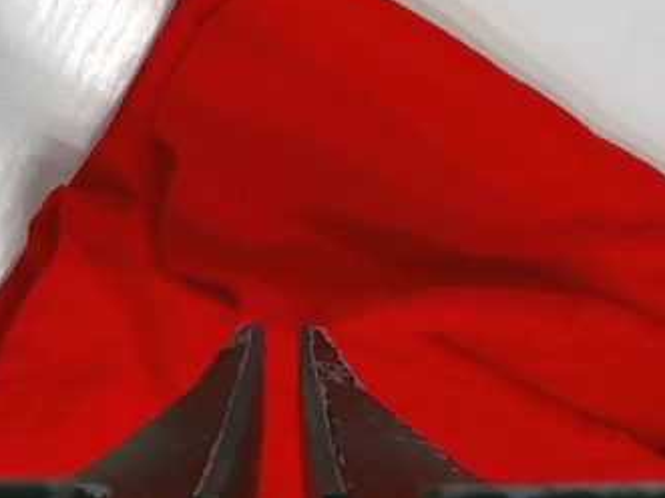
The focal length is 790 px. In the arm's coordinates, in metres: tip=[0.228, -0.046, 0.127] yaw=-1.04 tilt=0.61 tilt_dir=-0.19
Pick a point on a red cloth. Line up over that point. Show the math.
Red cloth: at (312, 159)
Going straight down, the gripper lands at: (130, 160)
Error right in the picture: about 0.061 m
Error up in the picture: about -0.008 m
Picture right, in the arm's axes = (cos(yaw), sin(yaw)) = (cos(-1.04), sin(-1.04)) = (0.506, -0.862)
Picture up, in the arm's axes = (-sin(yaw), cos(yaw)) = (0.862, 0.506)
Move = error right * picture right + error up * picture up = 0.061 * (0.506, -0.862) + (-0.008) * (0.862, 0.506) = (0.024, -0.057) m
Goal = tip + move = (0.228, -0.046) + (0.024, -0.057) = (0.252, -0.103) m
Length of the move = sqrt(0.024^2 + (-0.057)^2) = 0.062 m
Lined up before the move (within 0.02 m)? 0.062 >= 0.02, so no
